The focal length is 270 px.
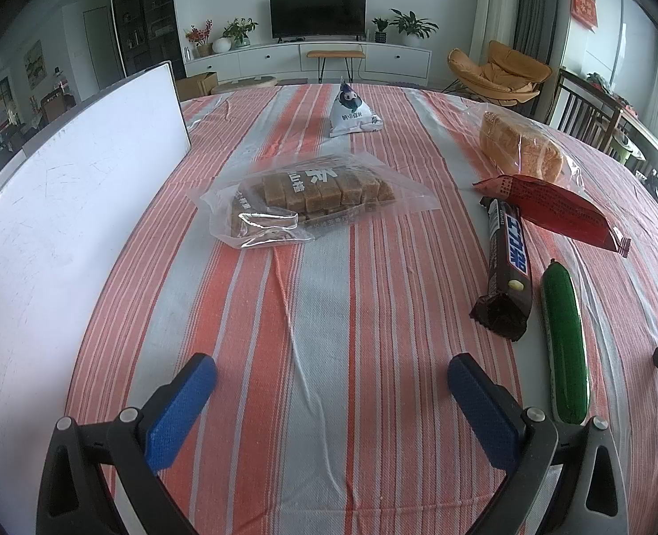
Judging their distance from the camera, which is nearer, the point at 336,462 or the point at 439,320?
the point at 336,462

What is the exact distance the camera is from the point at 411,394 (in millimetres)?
103

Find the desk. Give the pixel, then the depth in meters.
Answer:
(327,283), 0.138 meters

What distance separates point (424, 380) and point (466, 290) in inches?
2.24

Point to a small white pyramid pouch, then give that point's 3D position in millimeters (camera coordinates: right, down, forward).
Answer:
[353, 114], at (24, -148, 234)

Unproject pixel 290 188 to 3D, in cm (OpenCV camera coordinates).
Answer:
(-2.2, -4.5, 15.1)

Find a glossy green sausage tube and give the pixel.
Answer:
(564, 345)

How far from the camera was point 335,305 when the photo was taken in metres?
0.130

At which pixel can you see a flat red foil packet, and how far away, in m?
(553, 210), 0.140 m

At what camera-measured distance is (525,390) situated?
0.098 meters

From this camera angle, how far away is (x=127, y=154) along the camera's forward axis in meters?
0.151

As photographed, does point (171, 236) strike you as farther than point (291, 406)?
Yes

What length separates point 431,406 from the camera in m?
0.099

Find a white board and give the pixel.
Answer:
(61, 239)

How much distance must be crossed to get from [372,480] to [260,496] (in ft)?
0.147

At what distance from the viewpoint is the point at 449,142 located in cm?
24.5

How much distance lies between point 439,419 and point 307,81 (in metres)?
2.688

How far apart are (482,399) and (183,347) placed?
0.130 metres

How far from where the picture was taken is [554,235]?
161 millimetres

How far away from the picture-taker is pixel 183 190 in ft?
0.638

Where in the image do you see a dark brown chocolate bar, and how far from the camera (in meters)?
[506,267], 0.122 meters

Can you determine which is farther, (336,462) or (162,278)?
(162,278)

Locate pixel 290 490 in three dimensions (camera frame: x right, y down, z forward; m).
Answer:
(-0.015, 0.086, 0.079)
